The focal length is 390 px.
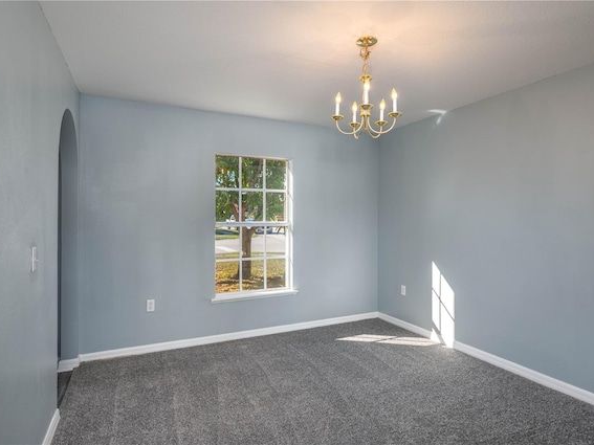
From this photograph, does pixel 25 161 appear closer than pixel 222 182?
Yes

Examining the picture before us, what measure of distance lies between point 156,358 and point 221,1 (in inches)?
120

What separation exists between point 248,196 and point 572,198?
3024 millimetres

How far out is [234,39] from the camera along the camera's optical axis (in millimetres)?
2432

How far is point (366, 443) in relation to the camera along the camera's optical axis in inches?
89.9

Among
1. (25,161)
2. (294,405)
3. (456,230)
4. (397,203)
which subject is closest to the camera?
(25,161)

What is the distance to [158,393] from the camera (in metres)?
2.95

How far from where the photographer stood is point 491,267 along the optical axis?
3.55 metres

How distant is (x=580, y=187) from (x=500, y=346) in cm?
154

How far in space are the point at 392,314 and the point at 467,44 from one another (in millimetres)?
3294

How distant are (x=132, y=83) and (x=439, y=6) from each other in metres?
2.45

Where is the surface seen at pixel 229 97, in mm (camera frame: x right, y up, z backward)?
(-620, 1155, -3592)

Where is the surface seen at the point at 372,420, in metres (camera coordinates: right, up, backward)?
(0.50, -1.31, -2.54)

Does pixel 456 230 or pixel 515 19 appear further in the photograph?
pixel 456 230

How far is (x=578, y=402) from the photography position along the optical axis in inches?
109

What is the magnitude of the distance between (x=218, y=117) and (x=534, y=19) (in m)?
2.92

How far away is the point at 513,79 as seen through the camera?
3055 millimetres

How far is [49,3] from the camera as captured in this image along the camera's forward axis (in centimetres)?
208

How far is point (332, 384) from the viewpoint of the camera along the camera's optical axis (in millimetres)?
3063

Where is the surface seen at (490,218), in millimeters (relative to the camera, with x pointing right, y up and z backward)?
(1808, 39, -3563)

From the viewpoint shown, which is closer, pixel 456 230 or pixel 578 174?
pixel 578 174

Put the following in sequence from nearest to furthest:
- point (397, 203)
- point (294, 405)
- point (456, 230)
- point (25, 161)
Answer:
point (25, 161) < point (294, 405) < point (456, 230) < point (397, 203)

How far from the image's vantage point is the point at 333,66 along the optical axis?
2833 millimetres
